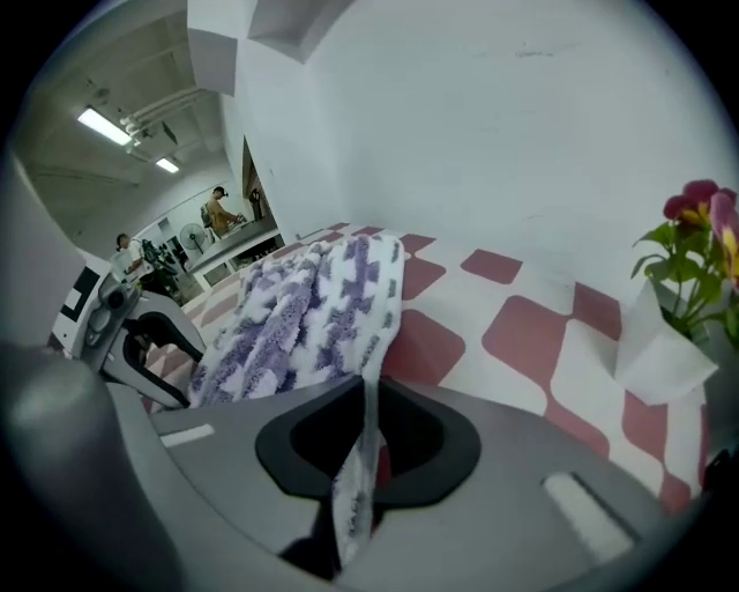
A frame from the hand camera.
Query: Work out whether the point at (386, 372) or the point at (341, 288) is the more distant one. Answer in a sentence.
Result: Of the point at (386, 372) and the point at (341, 288), the more remote from the camera is the point at (341, 288).
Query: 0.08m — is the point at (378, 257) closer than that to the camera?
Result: Nope
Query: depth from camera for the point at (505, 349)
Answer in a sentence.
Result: From the look of it, the point at (505, 349) is 0.115m from the camera.
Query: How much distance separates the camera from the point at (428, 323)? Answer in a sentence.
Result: From the look of it, the point at (428, 323) is 0.155m from the camera.
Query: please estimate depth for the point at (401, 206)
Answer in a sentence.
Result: The point at (401, 206) has a depth from the camera of 0.373m.
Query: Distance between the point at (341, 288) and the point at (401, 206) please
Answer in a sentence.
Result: The direct distance between the point at (341, 288) and the point at (401, 206) works out to 0.290m.
